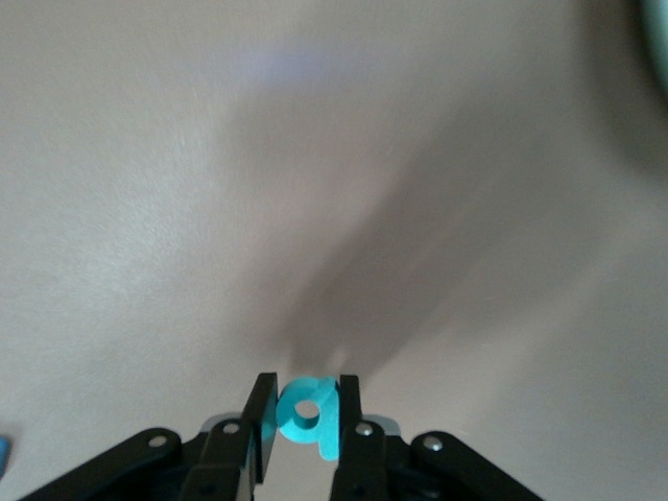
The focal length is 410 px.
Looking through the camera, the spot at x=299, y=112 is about 6 in away.
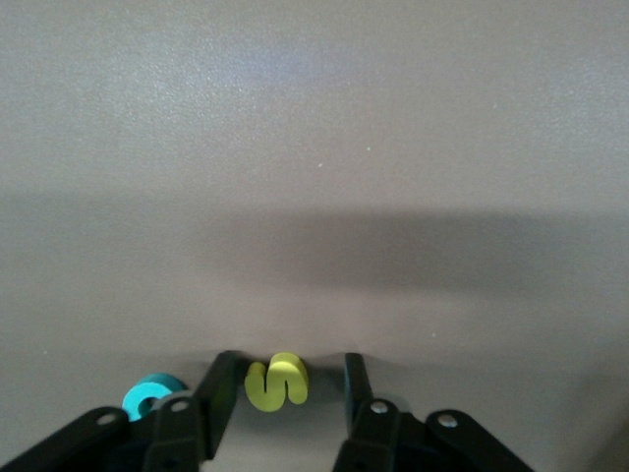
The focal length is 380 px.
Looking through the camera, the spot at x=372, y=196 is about 6 in away.
